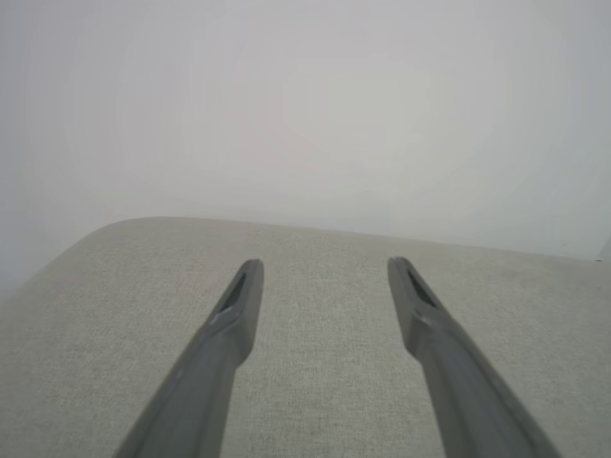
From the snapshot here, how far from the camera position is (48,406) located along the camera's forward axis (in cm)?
22.2

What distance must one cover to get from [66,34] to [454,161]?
691 mm

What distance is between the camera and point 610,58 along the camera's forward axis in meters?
0.493

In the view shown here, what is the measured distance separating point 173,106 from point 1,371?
1.436 ft

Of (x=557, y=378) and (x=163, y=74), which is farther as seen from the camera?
(x=163, y=74)

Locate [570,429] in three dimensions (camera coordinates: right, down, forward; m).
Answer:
(0.198, 0.151, 0.216)

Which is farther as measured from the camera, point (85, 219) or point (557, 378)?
point (85, 219)

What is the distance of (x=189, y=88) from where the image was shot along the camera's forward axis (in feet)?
1.729

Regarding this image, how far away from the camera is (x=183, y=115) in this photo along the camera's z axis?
55.0 cm

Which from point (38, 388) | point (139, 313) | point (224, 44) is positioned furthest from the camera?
point (224, 44)

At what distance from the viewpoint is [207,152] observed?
58.2 cm

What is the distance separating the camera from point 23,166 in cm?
58.5

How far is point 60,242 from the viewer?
0.665 metres

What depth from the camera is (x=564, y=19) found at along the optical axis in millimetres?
460

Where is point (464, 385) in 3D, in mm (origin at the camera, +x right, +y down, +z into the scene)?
(32, 31, 61)

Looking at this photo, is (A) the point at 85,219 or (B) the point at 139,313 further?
(A) the point at 85,219

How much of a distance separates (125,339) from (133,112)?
42.5 cm

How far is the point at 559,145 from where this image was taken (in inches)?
22.65

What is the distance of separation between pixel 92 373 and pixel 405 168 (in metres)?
0.550

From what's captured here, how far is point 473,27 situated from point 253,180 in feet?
1.508

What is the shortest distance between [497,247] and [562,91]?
1.101 ft

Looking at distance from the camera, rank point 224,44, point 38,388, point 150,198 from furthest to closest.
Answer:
point 150,198, point 224,44, point 38,388

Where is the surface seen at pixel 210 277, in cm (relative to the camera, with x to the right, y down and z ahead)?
(-10.4, 5.3, 35.4)
